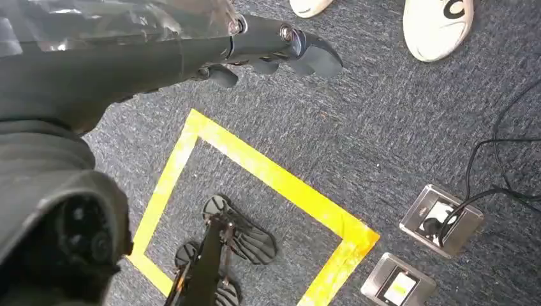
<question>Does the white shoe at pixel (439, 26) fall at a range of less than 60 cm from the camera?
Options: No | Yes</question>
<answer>Yes</answer>
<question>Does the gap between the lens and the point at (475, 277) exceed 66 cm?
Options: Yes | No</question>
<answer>No</answer>
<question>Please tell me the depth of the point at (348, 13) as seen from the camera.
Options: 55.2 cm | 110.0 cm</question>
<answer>55.2 cm</answer>
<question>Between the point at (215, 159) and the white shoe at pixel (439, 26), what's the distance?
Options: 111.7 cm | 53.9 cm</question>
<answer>53.9 cm</answer>
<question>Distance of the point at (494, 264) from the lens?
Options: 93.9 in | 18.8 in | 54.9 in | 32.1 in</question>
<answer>18.8 in</answer>
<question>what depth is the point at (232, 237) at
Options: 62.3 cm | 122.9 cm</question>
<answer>62.3 cm</answer>
